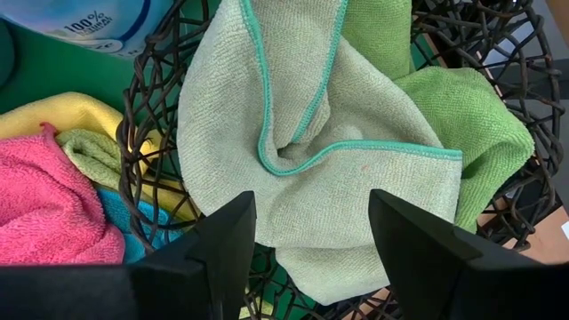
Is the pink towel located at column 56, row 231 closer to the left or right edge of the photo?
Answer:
left
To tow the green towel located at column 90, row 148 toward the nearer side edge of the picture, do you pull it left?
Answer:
yes
